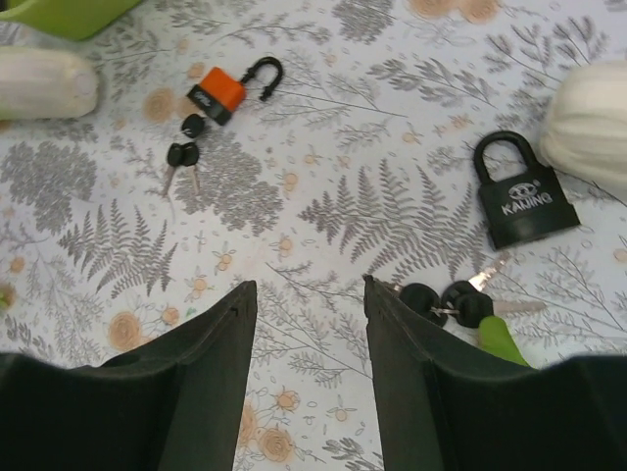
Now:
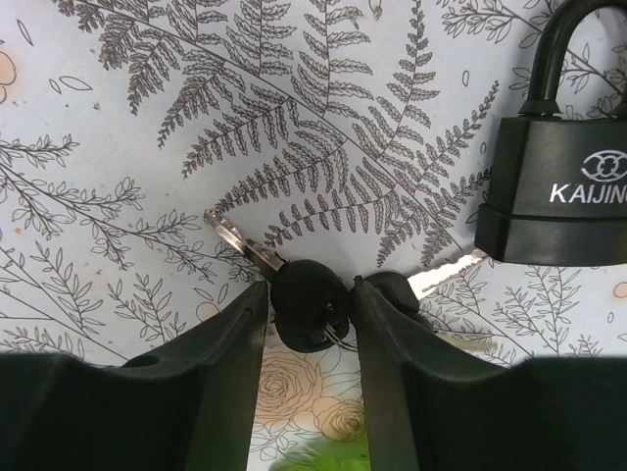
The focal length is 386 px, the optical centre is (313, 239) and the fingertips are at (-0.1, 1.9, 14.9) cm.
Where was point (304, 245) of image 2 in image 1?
[411, 279]
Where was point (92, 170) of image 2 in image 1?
[318, 271]
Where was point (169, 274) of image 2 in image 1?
[354, 310]
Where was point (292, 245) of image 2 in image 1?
[405, 281]
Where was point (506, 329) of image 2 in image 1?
[554, 300]
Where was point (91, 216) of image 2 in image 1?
[320, 290]
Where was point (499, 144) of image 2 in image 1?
[479, 204]
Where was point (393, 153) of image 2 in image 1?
[436, 226]
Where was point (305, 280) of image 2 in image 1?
[414, 292]
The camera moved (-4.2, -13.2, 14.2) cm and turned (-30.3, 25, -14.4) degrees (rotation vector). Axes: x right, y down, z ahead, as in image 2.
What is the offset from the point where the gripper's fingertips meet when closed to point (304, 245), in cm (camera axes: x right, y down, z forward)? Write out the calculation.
Match in image 1: (411, 279)
Lens distortion: small
Without the rotation = (411, 279) rotated by (30.3, -25, 14.4) degrees = (252, 67)
Shift in y = 67 - 245 = -178 px
Pixels from centre = 67 - 239 = -172 px
Depth = (focal length · move down - pixels from centre · move ahead) / shift = (386 · (-13.2) - (-172) · 14.2) / (-178) = (-5095.2 - (-2442.4)) / (-178) = -2652.8 / (-178) = 14.9 cm
Right of the camera = (x - centre x) · depth / focal length = (304 - 313) · 14.9 / 386 = -0.3 cm
Down from the camera = (y - centre y) · depth / focal length = (245 - 239) · 14.9 / 386 = 0.2 cm
From the fingertips = (right, down, depth) - fingertips = (-0.3, 0.2, 14.9) - (-0.1, 1.9, 14.9) = (-0.2, -1.7, 0.0) cm
Would the fingertips close on that exact spot? maybe
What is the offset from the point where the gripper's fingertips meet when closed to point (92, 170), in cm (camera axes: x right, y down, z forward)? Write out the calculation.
Match in image 1: (318, 271)
Lens distortion: small
Without the rotation = (318, 271) rotated by (30.3, -25, 14.4) degrees = (147, 19)
Shift in y = 19 - 170 = -151 px
Pixels from centre = 19 - 239 = -220 px
Depth = (focal length · move down - pixels from centre · move ahead) / shift = (386 · (-13.2) - (-220) · 14.2) / (-151) = (-5095.2 - (-3124)) / (-151) = -1971.2 / (-151) = 13.1 cm
Right of the camera = (x - centre x) · depth / focal length = (92 - 313) · 13.1 / 386 = -7.5 cm
Down from the camera = (y - centre y) · depth / focal length = (170 - 239) · 13.1 / 386 = -2.3 cm
From the fingertips = (right, down, depth) - fingertips = (-7.5, -2.3, 13.1) - (-0.1, 1.9, 14.9) = (-7.4, -4.2, -1.8) cm
Would the fingertips close on that exact spot? no
